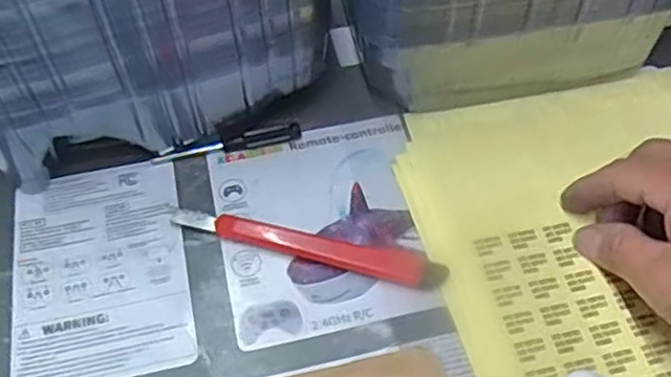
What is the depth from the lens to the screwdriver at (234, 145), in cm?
41.4
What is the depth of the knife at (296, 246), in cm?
37.8
